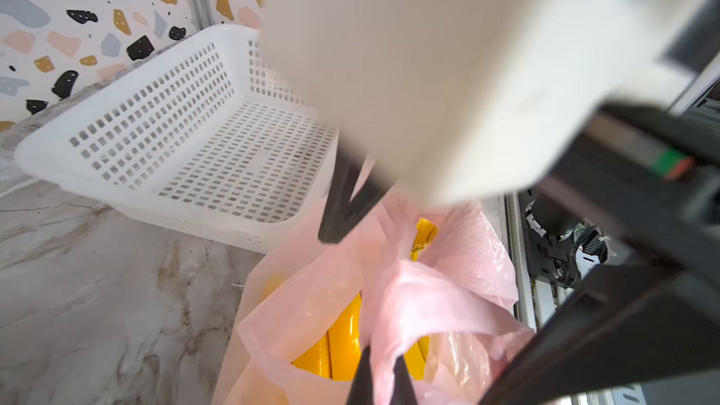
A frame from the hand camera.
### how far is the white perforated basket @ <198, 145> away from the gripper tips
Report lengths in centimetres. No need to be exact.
Distance is 44cm.

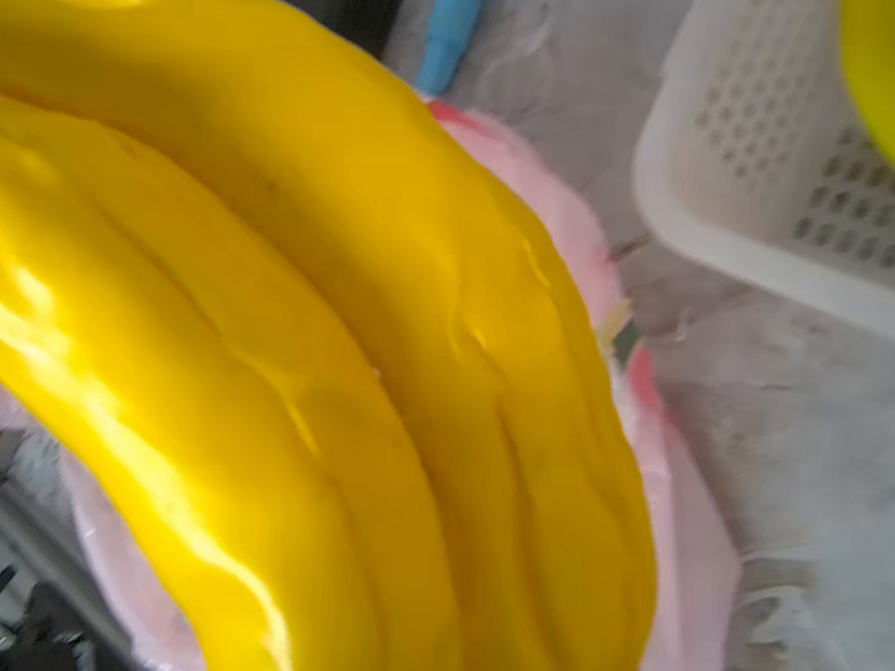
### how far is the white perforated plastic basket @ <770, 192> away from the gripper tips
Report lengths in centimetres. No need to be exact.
Distance is 27cm.

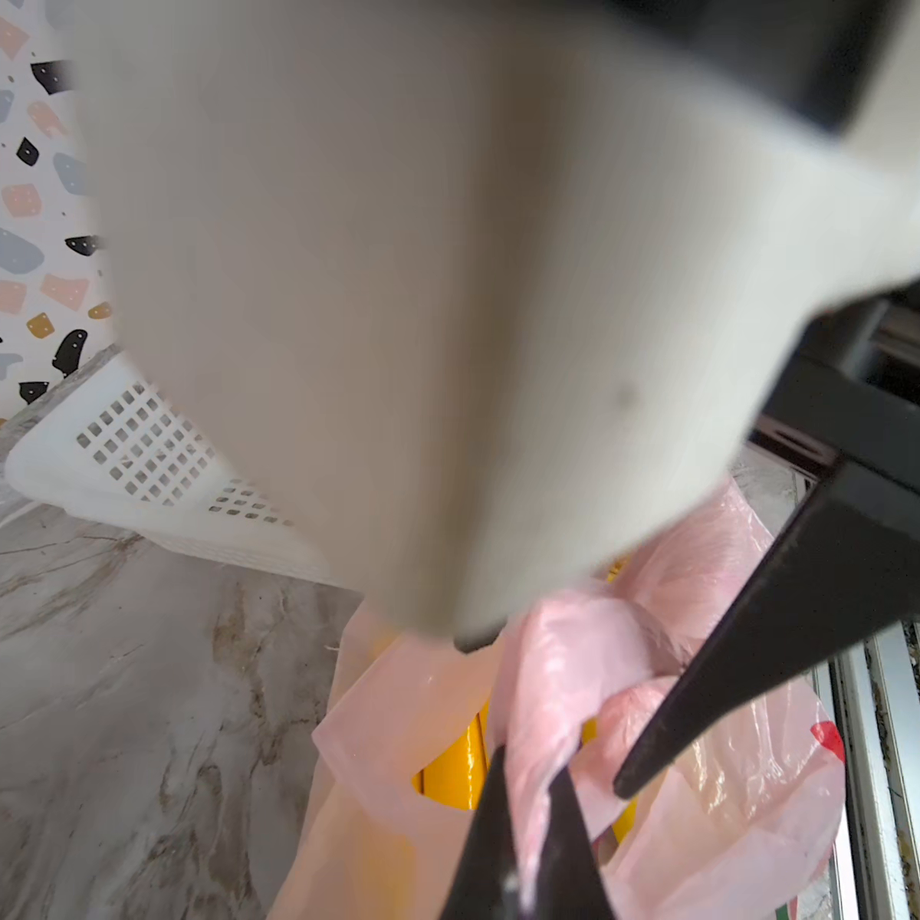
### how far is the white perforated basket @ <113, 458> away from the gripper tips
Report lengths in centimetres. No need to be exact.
Distance is 39cm.

